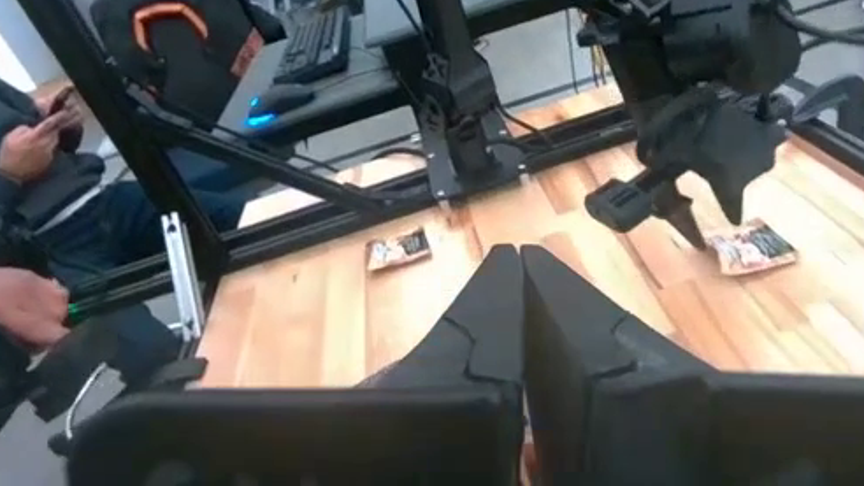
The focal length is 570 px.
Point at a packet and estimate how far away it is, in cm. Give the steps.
Pixel: (752, 248)
Edge pixels: (716, 255), (784, 238)
Apparent size = √((784 − 716)² + (255 − 238)²) = 70 px
Physical size ≈ 6.5 cm
Distance = focal length × physical size / apparent size = 570 × 6.5 / 70 = 52.9 cm
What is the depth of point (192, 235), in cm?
70.4
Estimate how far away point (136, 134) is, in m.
0.632
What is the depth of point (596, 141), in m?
0.741
